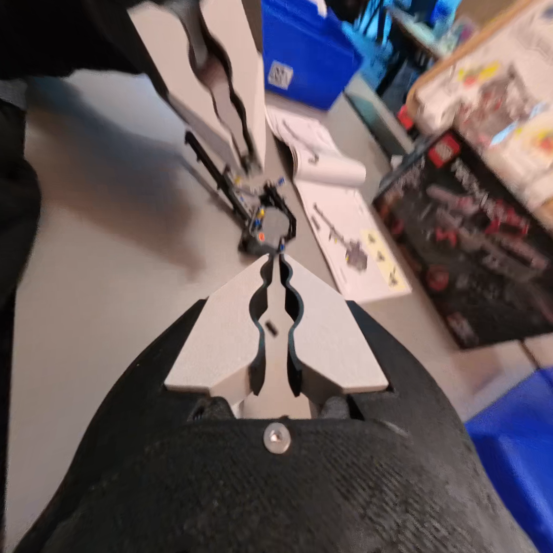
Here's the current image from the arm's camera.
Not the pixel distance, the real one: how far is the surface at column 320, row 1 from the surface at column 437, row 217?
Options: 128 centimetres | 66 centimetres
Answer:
66 centimetres
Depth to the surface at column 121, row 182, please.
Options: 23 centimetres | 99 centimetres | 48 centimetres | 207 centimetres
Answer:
23 centimetres
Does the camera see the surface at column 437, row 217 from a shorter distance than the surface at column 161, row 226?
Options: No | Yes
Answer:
No
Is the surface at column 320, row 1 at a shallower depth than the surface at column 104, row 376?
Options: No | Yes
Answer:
No
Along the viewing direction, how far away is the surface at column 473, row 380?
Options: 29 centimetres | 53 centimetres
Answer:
29 centimetres
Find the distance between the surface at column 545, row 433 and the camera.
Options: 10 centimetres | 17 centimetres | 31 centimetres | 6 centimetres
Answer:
17 centimetres
